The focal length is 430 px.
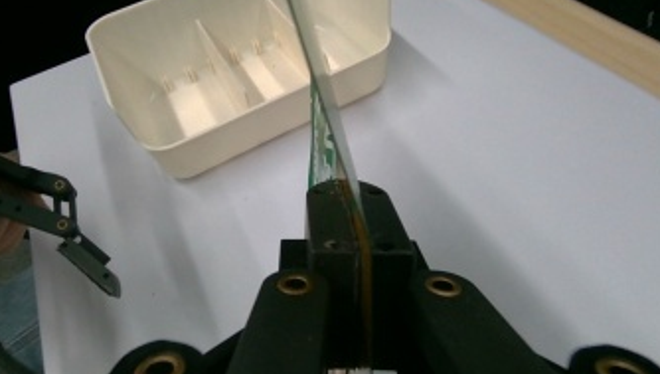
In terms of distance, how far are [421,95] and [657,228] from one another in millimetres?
196

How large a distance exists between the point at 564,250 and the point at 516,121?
0.119 m

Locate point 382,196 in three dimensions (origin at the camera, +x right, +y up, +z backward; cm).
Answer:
(1.2, -0.2, -10.0)

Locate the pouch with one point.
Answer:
[325, 113]

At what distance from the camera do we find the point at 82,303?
29.7cm

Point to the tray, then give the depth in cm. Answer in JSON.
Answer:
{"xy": [242, 54], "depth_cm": 44.9}

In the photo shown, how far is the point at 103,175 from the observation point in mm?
371

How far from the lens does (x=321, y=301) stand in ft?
0.220

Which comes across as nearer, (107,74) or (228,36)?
(107,74)

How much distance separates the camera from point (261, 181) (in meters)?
0.347

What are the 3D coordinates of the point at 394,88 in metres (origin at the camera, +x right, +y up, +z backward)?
(0.059, 0.092, -0.402)

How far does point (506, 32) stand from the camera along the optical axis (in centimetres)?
43.4

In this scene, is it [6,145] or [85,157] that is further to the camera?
[6,145]

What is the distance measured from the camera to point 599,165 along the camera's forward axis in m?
0.325

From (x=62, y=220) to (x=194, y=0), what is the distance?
0.838ft

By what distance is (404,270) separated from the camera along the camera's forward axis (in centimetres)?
7.5

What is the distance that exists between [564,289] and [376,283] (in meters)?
0.241

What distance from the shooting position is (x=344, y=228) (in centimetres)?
8.7

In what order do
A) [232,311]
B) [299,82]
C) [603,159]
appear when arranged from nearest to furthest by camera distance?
[232,311] < [603,159] < [299,82]
